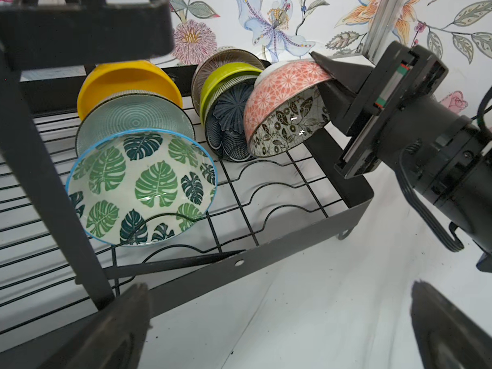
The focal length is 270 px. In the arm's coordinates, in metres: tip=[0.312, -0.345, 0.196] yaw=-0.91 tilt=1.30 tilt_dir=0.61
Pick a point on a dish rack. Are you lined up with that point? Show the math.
Dish rack: pixel (7, 279)
Going straight down, the gripper lands: below the image
Gap right in the image ≈ -0.212 m
Gap up in the image ≈ 0.071 m
Image right, in the arm's axes = (cos(yaw), sin(yaw)) = (cos(-0.91), sin(-0.91)) = (0.614, -0.790)
Image up, in the arm's axes = (-sin(yaw), cos(yaw)) = (0.790, 0.614)
Move = gap right × image right + gap up × image up = -0.212 × (0.614, -0.790) + 0.071 × (0.790, 0.614) = (-0.074, 0.211) m
Target = tip + move = (0.312, -0.345) + (-0.074, 0.211) = (0.238, -0.134) m
Distance to move = √((-0.074)² + 0.211²) = 0.224 m
Lined up (within 0.02 m)? 0.224 ≥ 0.02, so no
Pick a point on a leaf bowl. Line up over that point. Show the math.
Leaf bowl: pixel (141, 183)
Going straight down, the gripper lands: below the image
Gap right in the image ≈ -0.121 m
Gap up in the image ≈ 0.154 m
Image right, in the arm's axes = (cos(yaw), sin(yaw)) = (cos(-0.91), sin(-0.91)) = (0.614, -0.790)
Image up, in the arm's axes = (-sin(yaw), cos(yaw)) = (0.790, 0.614)
Move = gap right × image right + gap up × image up = -0.121 × (0.614, -0.790) + 0.154 × (0.790, 0.614) = (0.047, 0.190) m
Target = tip + move = (0.312, -0.345) + (0.047, 0.190) = (0.359, -0.155) m
Distance to move = √(0.047² + 0.190²) = 0.196 m
Already lined up (within 0.02 m)? 0.196 ≥ 0.02, so no
